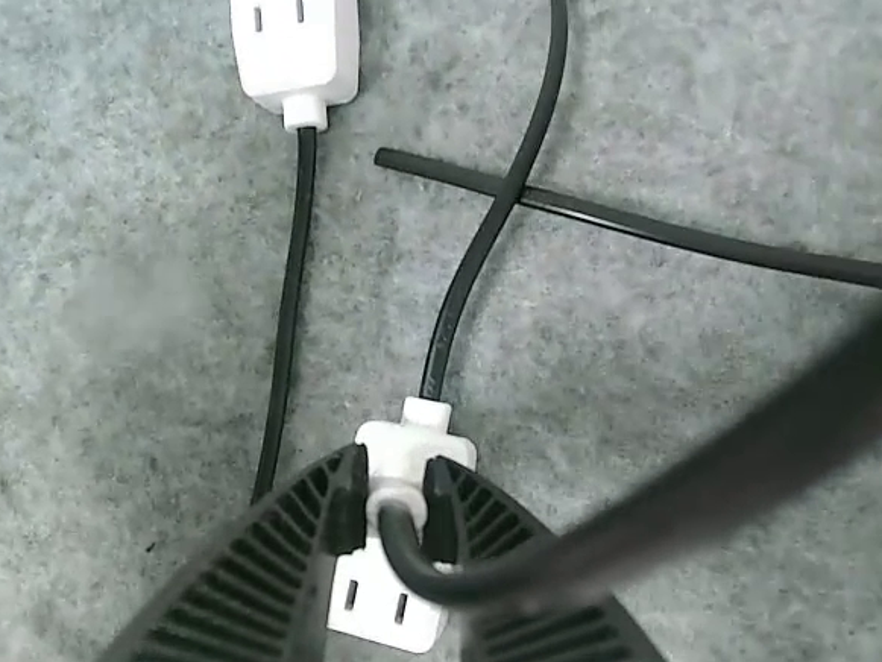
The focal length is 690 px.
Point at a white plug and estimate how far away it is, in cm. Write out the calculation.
Location: (296, 46)
Opposite edges: (239, 65), (359, 65)
Size in the image = 359 - 239 = 120 px
Actual size: about 3.0 cm
Depth = focal length * actual size / size in the image = 690 * 3.0 / 120 = 17.2 cm
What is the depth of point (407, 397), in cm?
18.1
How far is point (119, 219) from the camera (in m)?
0.212
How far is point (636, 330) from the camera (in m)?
0.167
